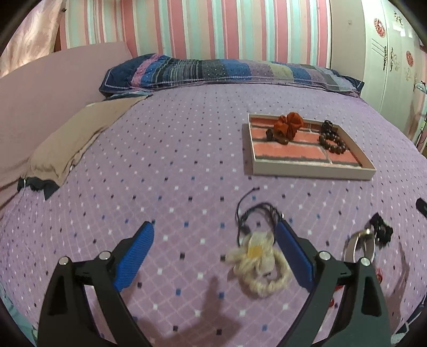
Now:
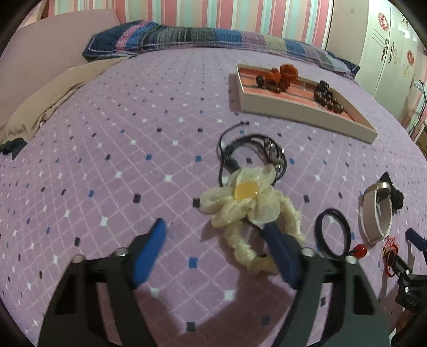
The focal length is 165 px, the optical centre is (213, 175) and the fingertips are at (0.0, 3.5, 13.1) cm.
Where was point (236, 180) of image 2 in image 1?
[248, 242]
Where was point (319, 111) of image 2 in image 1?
[318, 166]
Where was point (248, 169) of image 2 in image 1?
[257, 234]
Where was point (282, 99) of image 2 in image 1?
[286, 161]
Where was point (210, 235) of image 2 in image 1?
[232, 277]
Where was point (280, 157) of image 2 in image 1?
[280, 221]
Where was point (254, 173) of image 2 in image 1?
[260, 238]
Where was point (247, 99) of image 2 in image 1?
[258, 165]
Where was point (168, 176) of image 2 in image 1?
[202, 239]
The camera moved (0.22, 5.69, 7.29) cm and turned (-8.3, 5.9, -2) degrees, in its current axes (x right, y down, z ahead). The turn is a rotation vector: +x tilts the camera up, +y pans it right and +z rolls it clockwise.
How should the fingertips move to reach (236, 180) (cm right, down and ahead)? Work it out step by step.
In image 1: (248, 242)
Lens distortion: too large to triangulate
Estimated depth: about 13.6 cm
Right of the camera = (x - centre x) * depth / focal length = (236 - 213) * 13.6 / 165 = 1.9 cm
Down from the camera = (y - centre y) * depth / focal length = (180 - 175) * 13.6 / 165 = 0.4 cm
From the fingertips = (right, down, depth) - fingertips = (1.9, 0.4, 13.6) - (0.0, 3.5, 13.1) = (1.9, -3.1, 0.5) cm
Would the fingertips close on that exact spot? no
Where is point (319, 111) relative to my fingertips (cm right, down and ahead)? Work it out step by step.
In image 1: (318, 166)
Lens distortion: too large to triangulate
Estimated depth: about 22.1 cm
Right of the camera: about 17.8 cm
Down from the camera: about -10.8 cm
From the fingertips = (right, down, depth) - fingertips = (17.8, -10.8, 22.1) - (0.0, 3.5, 13.1) = (17.8, -14.3, 9.0) cm
Would the fingertips close on that exact spot? no
